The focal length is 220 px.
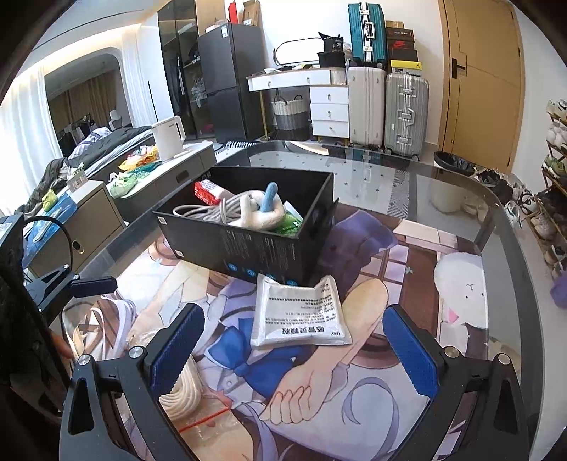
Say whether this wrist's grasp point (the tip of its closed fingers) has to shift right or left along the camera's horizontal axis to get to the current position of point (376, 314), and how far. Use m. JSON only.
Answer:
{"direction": "right", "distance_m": 0.074}

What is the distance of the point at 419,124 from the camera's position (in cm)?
130.1

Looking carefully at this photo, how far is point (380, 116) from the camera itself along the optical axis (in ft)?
4.720

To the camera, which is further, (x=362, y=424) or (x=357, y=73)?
(x=357, y=73)

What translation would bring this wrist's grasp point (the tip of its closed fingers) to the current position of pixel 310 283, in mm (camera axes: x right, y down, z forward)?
(15, 1, 85)

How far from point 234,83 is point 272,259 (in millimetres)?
2310

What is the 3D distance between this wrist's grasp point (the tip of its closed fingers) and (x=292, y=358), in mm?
63

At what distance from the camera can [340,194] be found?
0.351 metres

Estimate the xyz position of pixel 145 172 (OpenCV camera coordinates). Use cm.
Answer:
(-75.1, -37.1, 85.9)

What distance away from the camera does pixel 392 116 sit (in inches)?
54.35

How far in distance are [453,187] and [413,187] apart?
0.358ft

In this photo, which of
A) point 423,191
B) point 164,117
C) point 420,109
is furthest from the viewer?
point 164,117

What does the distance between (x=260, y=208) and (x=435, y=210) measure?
28.5 cm

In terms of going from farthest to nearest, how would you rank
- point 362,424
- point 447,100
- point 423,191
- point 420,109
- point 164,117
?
point 164,117, point 447,100, point 420,109, point 423,191, point 362,424

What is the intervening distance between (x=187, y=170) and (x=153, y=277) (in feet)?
2.914

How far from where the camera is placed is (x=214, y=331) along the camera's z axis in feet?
0.593

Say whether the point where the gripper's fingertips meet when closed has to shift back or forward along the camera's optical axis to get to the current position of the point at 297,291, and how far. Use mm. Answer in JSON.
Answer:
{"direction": "forward", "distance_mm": 57}

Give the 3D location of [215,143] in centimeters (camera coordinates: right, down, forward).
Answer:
(-95.3, -124.2, 230.6)

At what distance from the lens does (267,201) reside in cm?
20.1

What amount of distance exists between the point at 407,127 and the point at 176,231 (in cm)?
179.1

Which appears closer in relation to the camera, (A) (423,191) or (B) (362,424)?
(B) (362,424)

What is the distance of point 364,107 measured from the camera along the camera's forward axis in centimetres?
144.6

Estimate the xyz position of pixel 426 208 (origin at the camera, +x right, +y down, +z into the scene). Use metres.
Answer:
(0.219, -0.062, 0.308)

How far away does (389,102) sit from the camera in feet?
4.325

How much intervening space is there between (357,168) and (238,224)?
0.326 metres

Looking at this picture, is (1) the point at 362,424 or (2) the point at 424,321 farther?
(2) the point at 424,321

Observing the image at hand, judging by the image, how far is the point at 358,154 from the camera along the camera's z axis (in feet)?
1.627
